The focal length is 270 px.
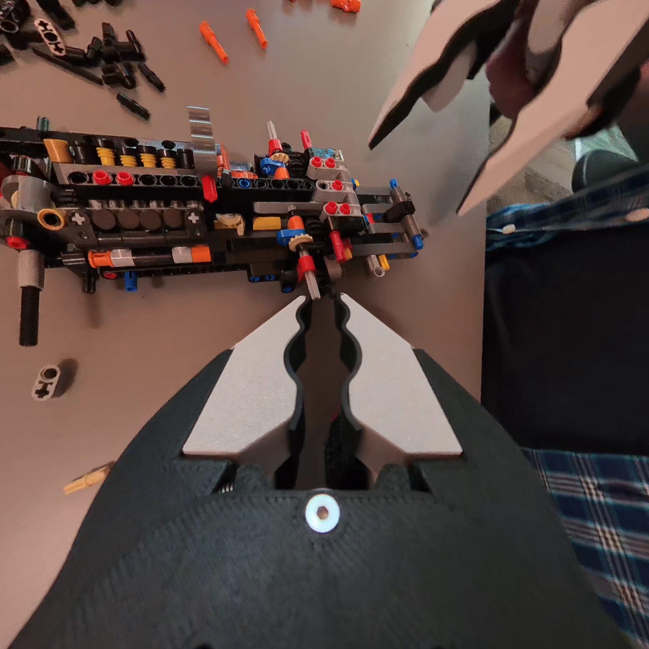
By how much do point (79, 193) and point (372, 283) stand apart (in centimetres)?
15.4

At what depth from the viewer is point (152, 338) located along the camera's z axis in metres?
0.14

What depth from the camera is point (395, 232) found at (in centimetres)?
17.0

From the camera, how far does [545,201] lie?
5.097 feet

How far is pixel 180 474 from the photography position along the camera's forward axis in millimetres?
59

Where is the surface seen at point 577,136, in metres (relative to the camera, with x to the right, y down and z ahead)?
(0.159, -0.118, 0.171)

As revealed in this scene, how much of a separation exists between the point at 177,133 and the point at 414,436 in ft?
0.68

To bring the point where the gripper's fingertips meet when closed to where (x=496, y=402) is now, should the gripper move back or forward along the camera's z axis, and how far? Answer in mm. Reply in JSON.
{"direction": "forward", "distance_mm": 47}

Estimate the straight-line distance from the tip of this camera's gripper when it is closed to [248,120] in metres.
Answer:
0.14

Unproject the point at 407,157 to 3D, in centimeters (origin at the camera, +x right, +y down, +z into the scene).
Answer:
(6.8, -13.7, 22.3)

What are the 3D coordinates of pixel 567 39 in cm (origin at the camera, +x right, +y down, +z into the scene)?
(11.0, -12.9, 12.3)

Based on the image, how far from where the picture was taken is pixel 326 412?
6.36 inches

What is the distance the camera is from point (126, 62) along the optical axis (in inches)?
6.25

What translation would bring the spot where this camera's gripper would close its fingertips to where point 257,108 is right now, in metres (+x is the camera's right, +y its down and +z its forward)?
(-0.046, -0.133, 0.035)

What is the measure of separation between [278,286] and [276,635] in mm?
148

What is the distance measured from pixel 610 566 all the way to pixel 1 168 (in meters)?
0.33

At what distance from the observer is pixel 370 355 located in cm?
9.2

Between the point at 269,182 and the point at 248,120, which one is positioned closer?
the point at 269,182

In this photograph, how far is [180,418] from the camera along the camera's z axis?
0.232 ft

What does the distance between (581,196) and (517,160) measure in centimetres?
12.6

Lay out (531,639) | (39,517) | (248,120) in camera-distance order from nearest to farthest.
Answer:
(531,639) < (39,517) < (248,120)

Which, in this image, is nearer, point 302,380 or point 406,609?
point 406,609

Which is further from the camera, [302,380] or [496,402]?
[496,402]

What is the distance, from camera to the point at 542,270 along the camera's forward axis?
0.21 m

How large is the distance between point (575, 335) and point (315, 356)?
0.566 feet

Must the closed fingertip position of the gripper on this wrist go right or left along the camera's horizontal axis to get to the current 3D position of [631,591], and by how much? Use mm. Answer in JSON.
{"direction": "right", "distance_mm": 150}

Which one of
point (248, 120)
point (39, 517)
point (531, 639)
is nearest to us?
point (531, 639)
